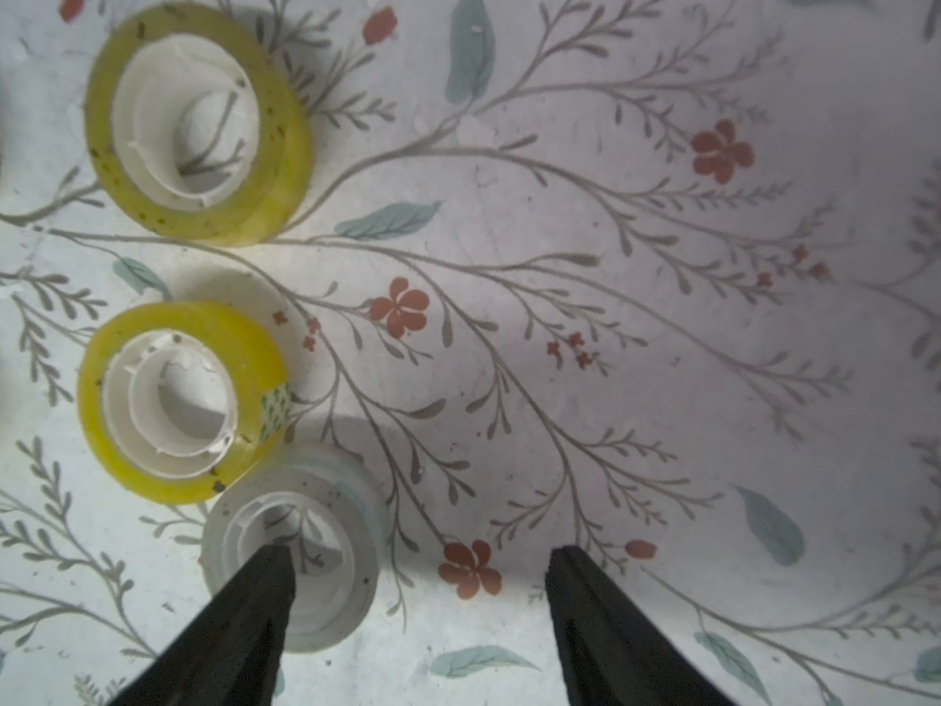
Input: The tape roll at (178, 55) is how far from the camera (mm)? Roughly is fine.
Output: 92
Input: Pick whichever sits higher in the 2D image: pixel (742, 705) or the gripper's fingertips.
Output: the gripper's fingertips
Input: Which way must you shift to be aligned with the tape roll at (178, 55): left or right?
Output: left
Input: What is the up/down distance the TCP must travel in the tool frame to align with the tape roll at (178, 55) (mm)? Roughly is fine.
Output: 103 up
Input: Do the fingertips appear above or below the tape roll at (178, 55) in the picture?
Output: below
